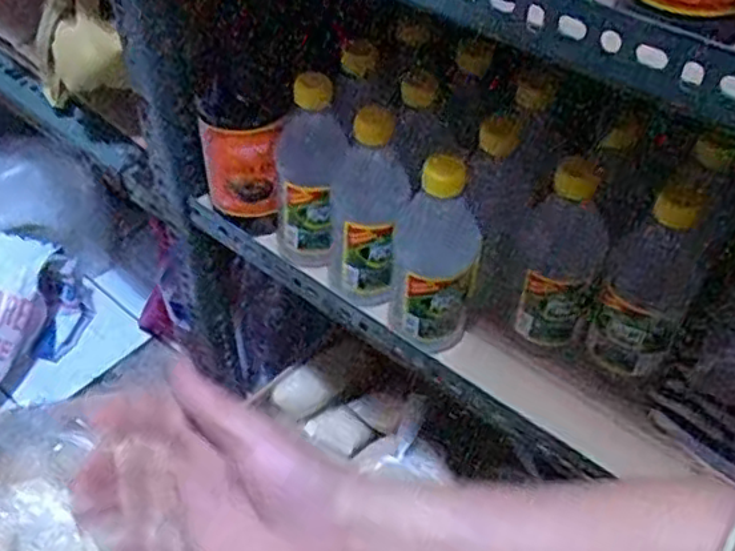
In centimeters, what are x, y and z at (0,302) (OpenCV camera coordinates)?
(-47.6, 3.5, 99.3)

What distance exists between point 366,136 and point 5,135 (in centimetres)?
80.0

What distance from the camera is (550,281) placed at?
1.855ft

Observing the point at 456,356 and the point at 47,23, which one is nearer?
the point at 456,356

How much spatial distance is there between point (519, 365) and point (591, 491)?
251mm

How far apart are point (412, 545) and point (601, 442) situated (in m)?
0.258

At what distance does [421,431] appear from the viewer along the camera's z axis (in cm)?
77.7

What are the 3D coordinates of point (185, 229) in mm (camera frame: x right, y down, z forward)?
(-183, -46, 776)

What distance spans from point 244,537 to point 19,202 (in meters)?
0.855

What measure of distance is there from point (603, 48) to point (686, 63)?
39 millimetres

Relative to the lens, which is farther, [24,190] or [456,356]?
[24,190]

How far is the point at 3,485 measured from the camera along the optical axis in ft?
2.481

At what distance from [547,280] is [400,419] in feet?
0.913

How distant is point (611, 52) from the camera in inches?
13.72

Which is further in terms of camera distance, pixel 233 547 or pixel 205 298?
pixel 205 298

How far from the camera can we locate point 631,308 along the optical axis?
554 mm

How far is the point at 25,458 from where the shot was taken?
2.520 feet

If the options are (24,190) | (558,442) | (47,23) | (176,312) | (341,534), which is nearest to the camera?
(341,534)

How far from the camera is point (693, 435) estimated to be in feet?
1.883

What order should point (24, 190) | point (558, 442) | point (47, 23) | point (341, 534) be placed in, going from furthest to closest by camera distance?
point (24, 190) > point (47, 23) > point (558, 442) > point (341, 534)

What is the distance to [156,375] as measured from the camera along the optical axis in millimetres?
1062

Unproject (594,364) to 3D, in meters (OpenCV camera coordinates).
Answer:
(0.175, 0.068, 0.602)

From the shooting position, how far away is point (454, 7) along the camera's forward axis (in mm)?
390
